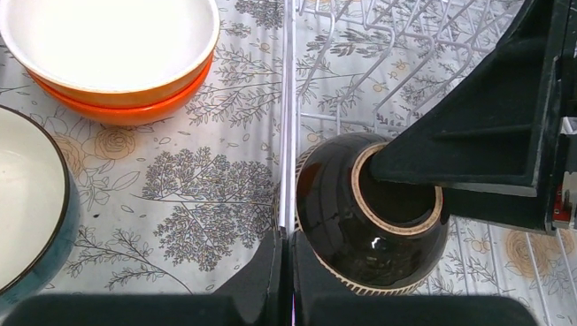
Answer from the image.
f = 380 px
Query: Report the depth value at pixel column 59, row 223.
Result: roughly 17.8 cm
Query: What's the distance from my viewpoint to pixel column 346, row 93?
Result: roughly 33.9 cm
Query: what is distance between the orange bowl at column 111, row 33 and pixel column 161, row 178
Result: roughly 10.5 cm
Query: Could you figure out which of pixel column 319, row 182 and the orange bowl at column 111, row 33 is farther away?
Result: the orange bowl at column 111, row 33
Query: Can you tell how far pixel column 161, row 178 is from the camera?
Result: roughly 26.4 cm
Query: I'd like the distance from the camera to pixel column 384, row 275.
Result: roughly 19.0 cm
